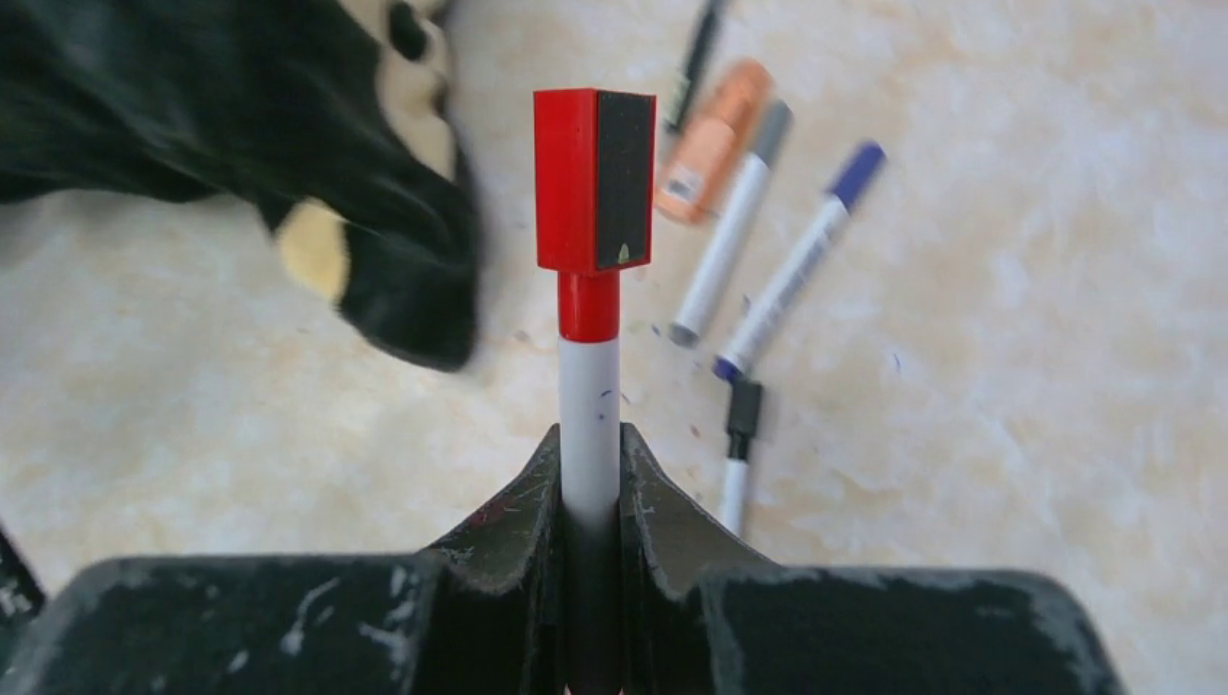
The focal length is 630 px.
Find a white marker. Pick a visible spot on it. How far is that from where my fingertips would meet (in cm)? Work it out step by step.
Where the fingertips would meet: pixel (597, 438), depth ≈ 14.9 cm
White marker: pixel (756, 329), depth ≈ 27.1 cm
Ahead = object depth - fingertip depth = 27.1 - 14.9 = 12.2 cm
Right of the fingertips ≈ 6.5 cm
Down from the fingertips ≈ -3.0 cm
Distance = √(ahead² + right² + down²) = √(12.2² + 6.5² + (-3.0)²) = 14.1 cm
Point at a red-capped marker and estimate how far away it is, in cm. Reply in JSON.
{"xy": [594, 126], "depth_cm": 7.9}
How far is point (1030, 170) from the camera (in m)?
0.27
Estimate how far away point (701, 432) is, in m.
0.27
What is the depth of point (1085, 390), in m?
0.24
